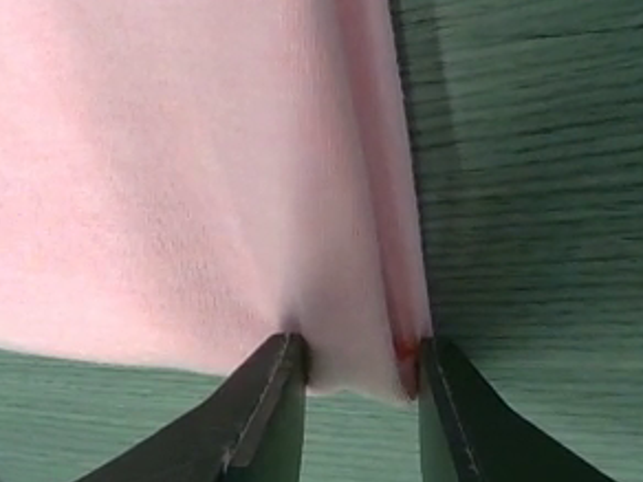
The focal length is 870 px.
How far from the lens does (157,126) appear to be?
0.146m

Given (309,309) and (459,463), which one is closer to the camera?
(459,463)

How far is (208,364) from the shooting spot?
170mm

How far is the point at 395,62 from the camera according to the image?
124 mm

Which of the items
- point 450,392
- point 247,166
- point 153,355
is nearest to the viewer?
point 450,392

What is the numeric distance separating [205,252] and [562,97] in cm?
6.9

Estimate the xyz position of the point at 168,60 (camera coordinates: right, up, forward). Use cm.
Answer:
(-2.4, 2.8, 13.8)

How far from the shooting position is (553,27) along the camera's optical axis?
113 millimetres

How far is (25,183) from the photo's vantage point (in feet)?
0.555

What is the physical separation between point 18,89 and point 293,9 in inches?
2.38

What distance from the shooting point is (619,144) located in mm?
116

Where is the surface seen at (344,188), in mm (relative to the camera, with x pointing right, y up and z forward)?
(4, 8, 133)

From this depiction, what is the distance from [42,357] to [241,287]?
7.8cm

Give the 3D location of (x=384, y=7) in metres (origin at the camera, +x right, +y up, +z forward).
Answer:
(0.009, 0.033, 0.120)

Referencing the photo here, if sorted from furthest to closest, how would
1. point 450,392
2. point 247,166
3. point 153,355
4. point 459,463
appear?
point 153,355 > point 247,166 > point 450,392 > point 459,463

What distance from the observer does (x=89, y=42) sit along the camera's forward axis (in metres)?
0.144

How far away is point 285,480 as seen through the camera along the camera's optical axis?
0.119 m

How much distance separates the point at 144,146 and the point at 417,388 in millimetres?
63

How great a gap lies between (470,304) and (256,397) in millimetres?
46

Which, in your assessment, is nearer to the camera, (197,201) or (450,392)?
(450,392)

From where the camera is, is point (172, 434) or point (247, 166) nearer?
point (172, 434)

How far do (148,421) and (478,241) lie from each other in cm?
10.3

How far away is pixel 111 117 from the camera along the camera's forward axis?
150 mm
